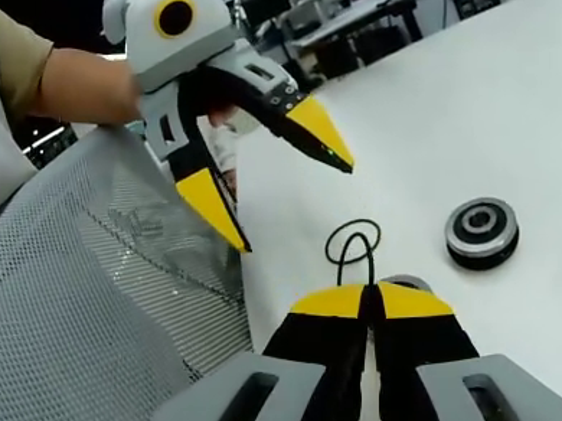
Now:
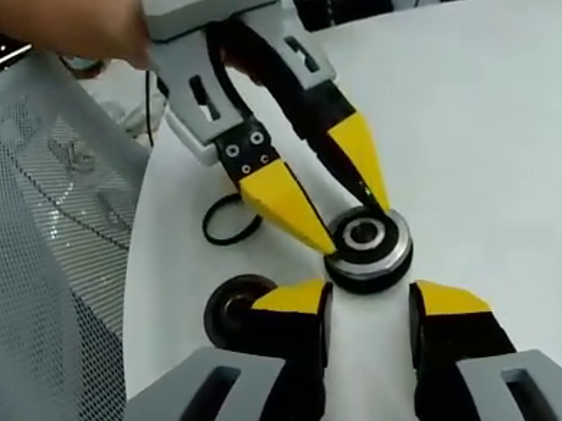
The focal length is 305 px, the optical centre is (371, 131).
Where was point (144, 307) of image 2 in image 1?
hidden
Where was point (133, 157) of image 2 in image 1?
hidden
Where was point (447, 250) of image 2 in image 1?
[543, 220]
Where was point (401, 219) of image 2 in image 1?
[505, 203]
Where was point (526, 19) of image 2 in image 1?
[547, 16]
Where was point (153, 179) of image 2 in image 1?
[251, 227]
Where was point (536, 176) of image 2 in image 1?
out of view
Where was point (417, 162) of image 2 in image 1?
[497, 161]
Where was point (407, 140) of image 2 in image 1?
[482, 146]
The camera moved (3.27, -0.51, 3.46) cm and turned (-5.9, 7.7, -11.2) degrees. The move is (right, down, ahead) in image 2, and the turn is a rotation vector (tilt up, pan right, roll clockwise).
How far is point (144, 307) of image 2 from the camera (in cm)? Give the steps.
Match in image 1: hidden, so can't triangulate
Depth ≈ 11.7 cm
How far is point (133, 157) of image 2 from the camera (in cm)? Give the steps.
Match in image 1: hidden, so can't triangulate
Depth ≈ 25.5 cm
